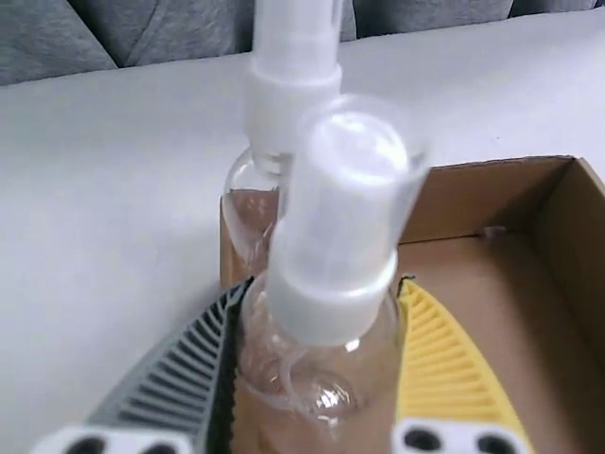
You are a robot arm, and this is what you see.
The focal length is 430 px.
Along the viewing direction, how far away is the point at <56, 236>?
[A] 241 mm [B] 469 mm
A

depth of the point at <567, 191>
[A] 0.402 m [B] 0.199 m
B

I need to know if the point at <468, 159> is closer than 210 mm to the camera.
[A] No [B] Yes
A

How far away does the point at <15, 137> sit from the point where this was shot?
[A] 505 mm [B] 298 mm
B

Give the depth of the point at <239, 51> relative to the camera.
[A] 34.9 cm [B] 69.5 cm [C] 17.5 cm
A

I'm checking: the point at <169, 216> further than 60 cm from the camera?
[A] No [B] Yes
A

